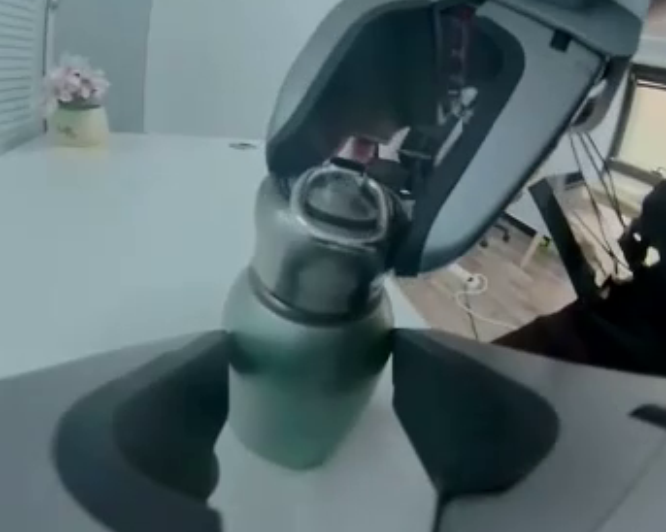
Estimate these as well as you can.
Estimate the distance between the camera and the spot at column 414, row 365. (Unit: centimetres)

9.1

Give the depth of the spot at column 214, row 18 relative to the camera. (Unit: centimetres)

116.1

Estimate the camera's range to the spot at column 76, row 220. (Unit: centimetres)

26.9

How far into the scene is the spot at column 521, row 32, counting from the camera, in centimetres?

6.8

